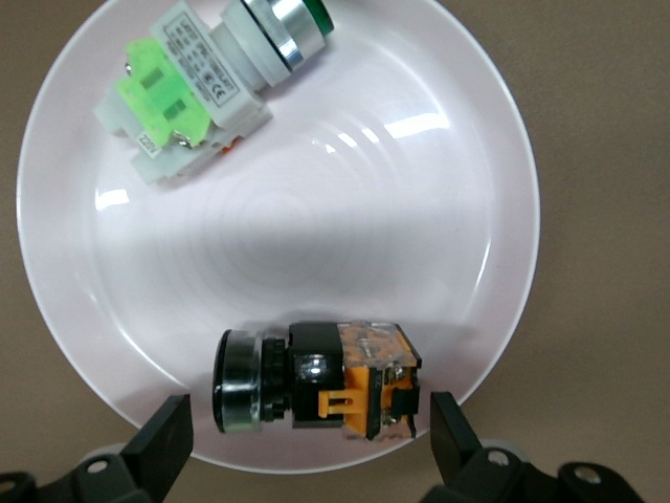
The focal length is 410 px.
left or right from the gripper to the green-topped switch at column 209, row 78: Left.
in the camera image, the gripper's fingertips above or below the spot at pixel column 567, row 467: Above.
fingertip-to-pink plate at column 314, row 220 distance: 7.3 cm.
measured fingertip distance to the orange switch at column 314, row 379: 3.7 cm.
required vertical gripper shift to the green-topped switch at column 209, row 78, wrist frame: Up: 11.8 cm.
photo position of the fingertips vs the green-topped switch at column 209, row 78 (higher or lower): Lower.
